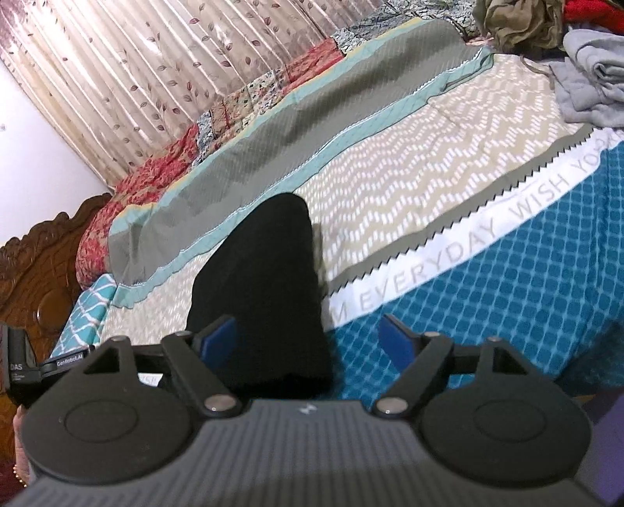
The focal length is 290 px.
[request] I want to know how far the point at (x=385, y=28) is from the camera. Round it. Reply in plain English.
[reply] The range from the camera to the point at (x=385, y=28) is 70 cm.
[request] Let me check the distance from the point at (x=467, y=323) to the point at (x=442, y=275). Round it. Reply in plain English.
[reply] The real-world distance between the point at (x=467, y=323) and the point at (x=442, y=275) is approximately 5 cm.
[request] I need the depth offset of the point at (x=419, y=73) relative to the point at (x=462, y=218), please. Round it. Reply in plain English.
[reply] The difference in camera distance, the point at (x=419, y=73) minus the point at (x=462, y=218), is 29 cm.
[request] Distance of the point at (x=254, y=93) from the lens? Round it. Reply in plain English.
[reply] The camera is separated from the point at (x=254, y=93) by 105 cm.
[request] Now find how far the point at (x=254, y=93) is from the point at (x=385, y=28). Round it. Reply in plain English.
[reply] The straight-line distance between the point at (x=385, y=28) and the point at (x=254, y=93) is 58 cm.
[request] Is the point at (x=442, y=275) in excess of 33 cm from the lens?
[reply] no
